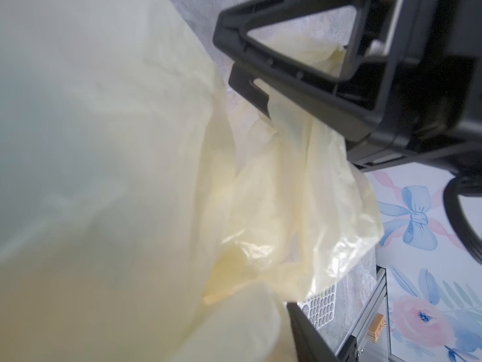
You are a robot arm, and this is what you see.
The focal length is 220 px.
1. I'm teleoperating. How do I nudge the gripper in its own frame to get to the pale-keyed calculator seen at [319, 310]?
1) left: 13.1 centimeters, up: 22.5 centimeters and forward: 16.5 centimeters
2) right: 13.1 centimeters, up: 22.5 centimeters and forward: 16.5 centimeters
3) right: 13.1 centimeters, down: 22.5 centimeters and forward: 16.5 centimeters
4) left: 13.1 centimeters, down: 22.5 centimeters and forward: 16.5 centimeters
3
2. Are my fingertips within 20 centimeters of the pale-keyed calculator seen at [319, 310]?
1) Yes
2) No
2
